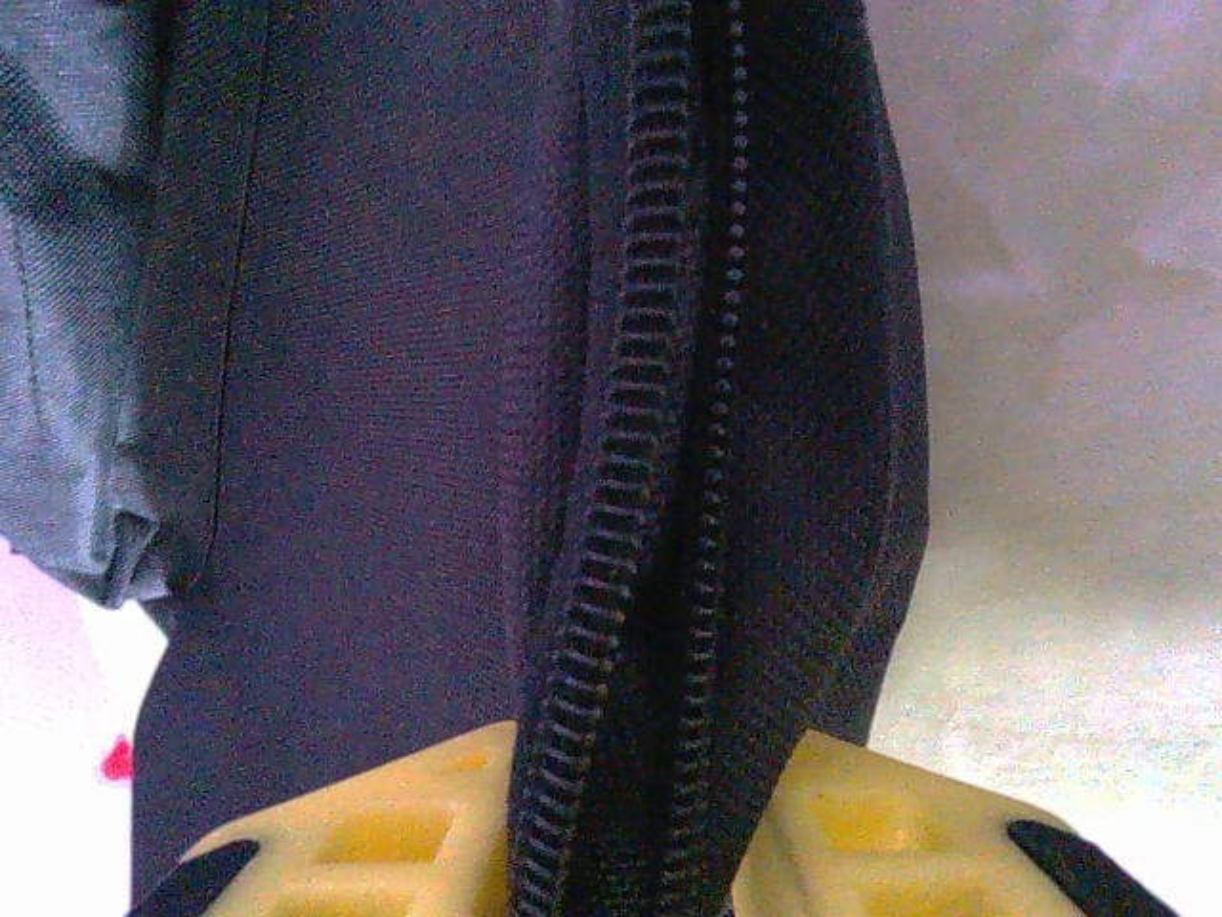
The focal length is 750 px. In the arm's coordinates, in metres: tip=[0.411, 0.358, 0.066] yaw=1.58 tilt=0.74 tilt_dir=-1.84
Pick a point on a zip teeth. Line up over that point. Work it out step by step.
Zip teeth: at (640, 480)
Going straight down, the gripper lands at: (812, 616)
Error right in the image ≈ 0.015 m (as if seen from straight overhead; perspective puts the point's pixel left of the landing spot)
Error up in the image ≈ 0.041 m
Image right, in the arm's axes = (cos(yaw), sin(yaw)) = (cos(1.58), sin(1.58)) = (-0.009, 1.000)
Image up, in the arm's axes = (-sin(yaw), cos(yaw)) = (-1.000, -0.009)
Move = error right × image right + error up × image up = 0.015 × (-0.009, 1.000) + 0.041 × (-1.000, -0.009) = (-0.041, 0.015) m
Target = tip + move = (0.411, 0.358) + (-0.041, 0.015) = (0.370, 0.373) m
Distance to move = √((-0.041)² + 0.015²) = 0.044 m
Lined up before the move (within 0.02 m)? 0.044 ≥ 0.02, so no
